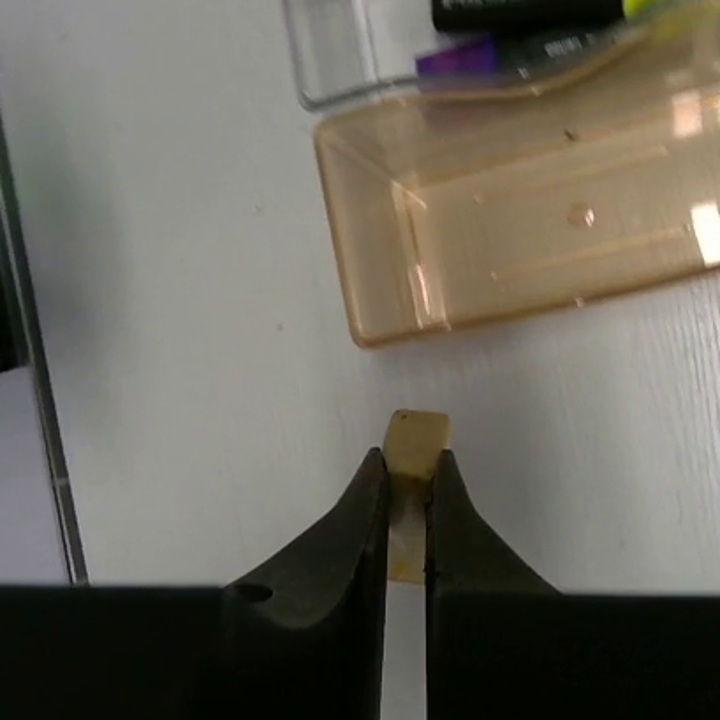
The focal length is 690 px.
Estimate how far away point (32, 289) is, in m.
0.352
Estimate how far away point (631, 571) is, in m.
0.277
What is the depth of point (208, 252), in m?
0.322
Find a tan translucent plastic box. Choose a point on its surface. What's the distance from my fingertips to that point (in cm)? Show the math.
Where the fingertips would meet: at (414, 466), depth ≈ 14.9 cm
Tan translucent plastic box: at (687, 154), depth ≈ 26.5 cm
Ahead = object depth - fingertip depth = 26.5 - 14.9 = 11.6 cm
Right of the fingertips ≈ 10.0 cm
Down from the fingertips ≈ -10.7 cm
Distance = √(ahead² + right² + down²) = √(11.6² + 10.0² + (-10.7)²) = 18.7 cm
